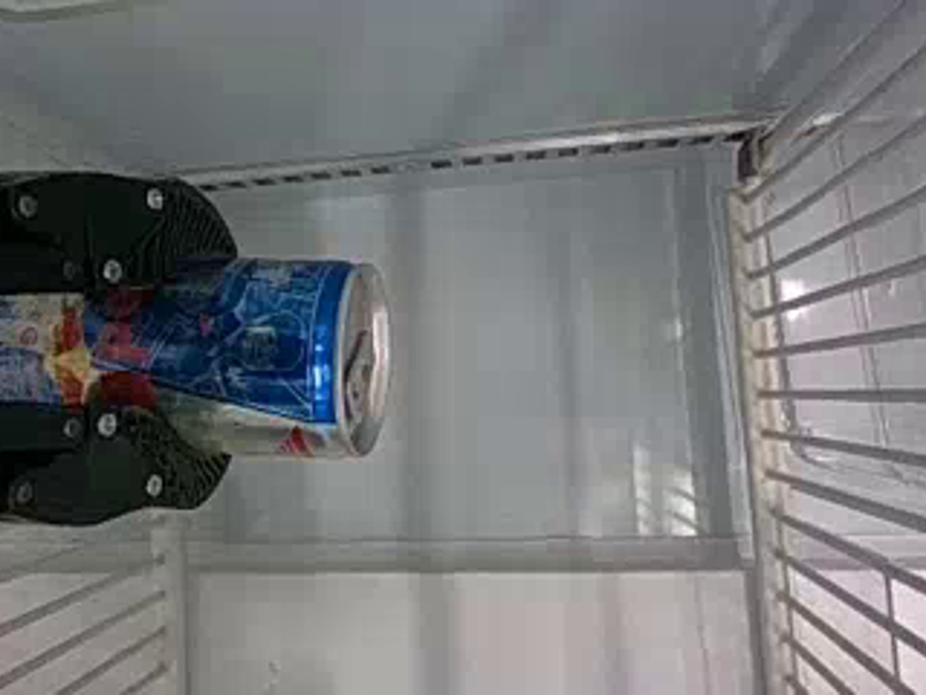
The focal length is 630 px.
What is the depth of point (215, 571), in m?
0.312
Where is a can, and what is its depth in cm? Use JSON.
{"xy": [256, 340], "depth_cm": 15.8}
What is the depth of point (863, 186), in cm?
18.9
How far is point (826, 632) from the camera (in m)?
0.220
